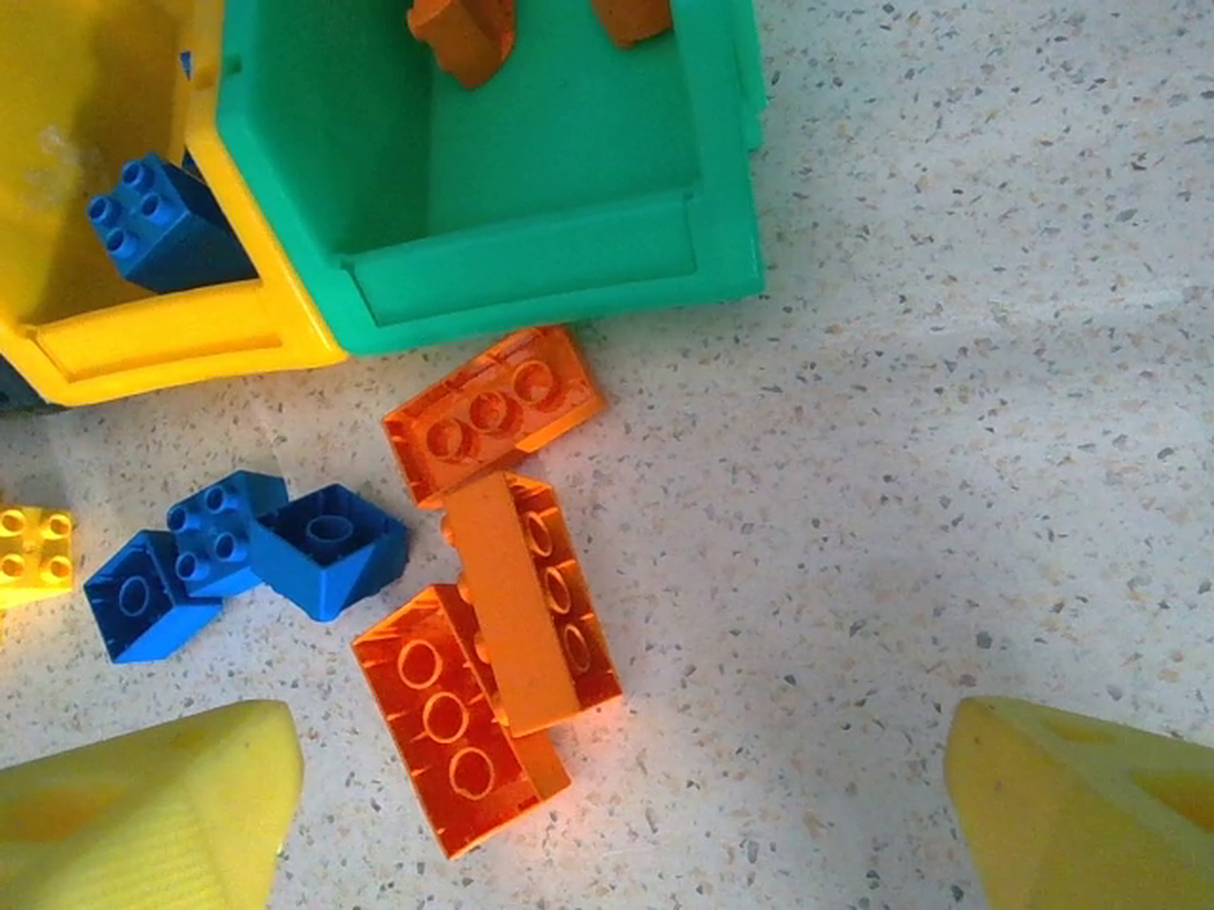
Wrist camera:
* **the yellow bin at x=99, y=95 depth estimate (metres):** 0.267
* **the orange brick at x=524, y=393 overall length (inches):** 2.5
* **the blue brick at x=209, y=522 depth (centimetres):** 23.6
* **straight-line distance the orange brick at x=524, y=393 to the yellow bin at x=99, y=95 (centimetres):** 20.2
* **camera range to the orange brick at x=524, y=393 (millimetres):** 218
